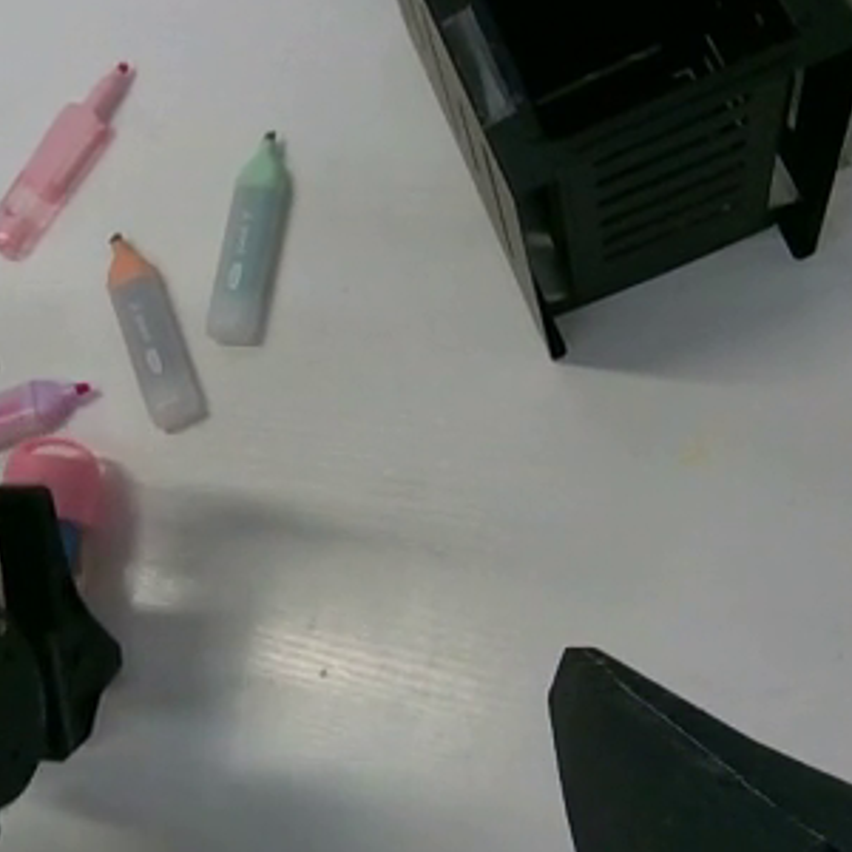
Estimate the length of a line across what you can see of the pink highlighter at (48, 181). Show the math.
True size ≈ 11.4 cm
Edge pixels: (0, 254), (126, 65)
Size in the image = sqrt((126 - 0)^2 + (254 - 65)^2) = 227 px
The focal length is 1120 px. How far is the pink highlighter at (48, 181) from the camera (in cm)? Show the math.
Distance from the camera = focal length * true size / size in the image = 1120 * 11.4 / 227 = 56.2 cm
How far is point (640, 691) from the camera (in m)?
0.12
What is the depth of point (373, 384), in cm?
47.4
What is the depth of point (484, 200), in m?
0.48
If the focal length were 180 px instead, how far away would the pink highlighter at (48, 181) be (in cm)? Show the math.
Distance from the camera = focal length * true size / size in the image = 180 * 11.4 / 227 = 9.0 cm
